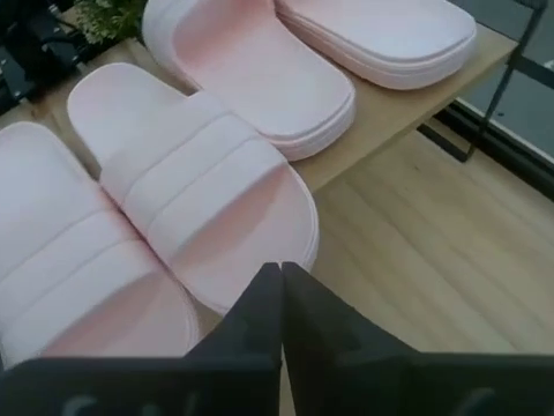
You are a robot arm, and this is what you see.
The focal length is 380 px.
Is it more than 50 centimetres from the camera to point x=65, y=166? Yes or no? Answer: No.
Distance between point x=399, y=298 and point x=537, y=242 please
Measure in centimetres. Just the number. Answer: 13.7
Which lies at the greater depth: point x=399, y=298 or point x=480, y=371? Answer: point x=399, y=298
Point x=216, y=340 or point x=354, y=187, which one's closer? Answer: point x=216, y=340
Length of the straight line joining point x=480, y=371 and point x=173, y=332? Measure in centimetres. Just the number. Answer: 19.2
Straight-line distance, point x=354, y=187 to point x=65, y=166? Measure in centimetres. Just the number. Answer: 28.8
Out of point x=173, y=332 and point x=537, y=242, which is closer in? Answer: point x=173, y=332
